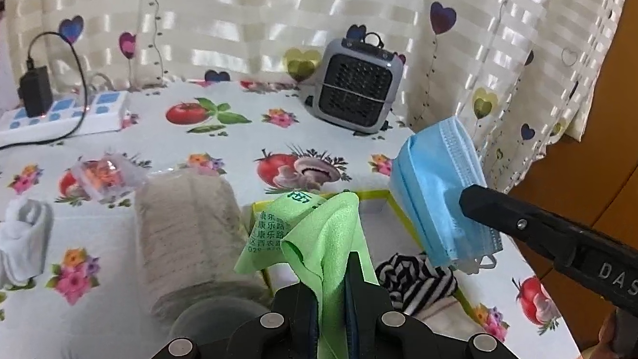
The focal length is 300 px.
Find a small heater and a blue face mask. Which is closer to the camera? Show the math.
Small heater: at (358, 76), depth ≈ 37.1 cm
Blue face mask: at (436, 163), depth ≈ 20.2 cm
Compare the depths: 20.2 < 37.1
Closer to the camera: blue face mask
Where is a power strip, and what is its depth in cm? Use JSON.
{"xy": [107, 108], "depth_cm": 28.8}
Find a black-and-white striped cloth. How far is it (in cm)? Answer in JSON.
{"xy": [414, 284], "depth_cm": 20.1}
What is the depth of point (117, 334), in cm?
14.5
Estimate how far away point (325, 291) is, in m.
0.10
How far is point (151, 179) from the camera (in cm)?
19.1
